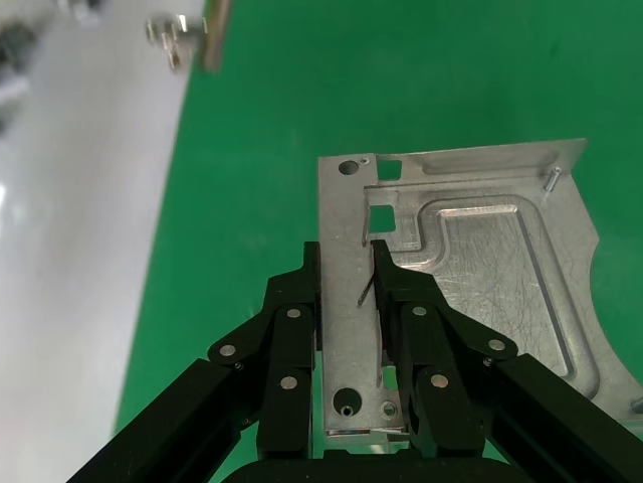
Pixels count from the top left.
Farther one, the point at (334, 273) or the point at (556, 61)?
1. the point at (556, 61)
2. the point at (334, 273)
1. the point at (556, 61)
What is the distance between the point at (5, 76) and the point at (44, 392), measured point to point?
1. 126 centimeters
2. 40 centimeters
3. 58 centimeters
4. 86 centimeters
2. 40 centimeters
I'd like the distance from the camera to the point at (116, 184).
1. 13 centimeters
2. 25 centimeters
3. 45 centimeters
3. 45 centimeters
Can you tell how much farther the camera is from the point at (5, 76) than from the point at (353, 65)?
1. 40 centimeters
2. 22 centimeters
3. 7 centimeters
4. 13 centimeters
2. 22 centimeters
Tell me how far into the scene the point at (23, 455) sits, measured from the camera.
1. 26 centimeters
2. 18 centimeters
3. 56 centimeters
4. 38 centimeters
4. 38 centimeters
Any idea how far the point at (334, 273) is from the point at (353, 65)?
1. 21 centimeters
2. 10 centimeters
1. 21 centimeters
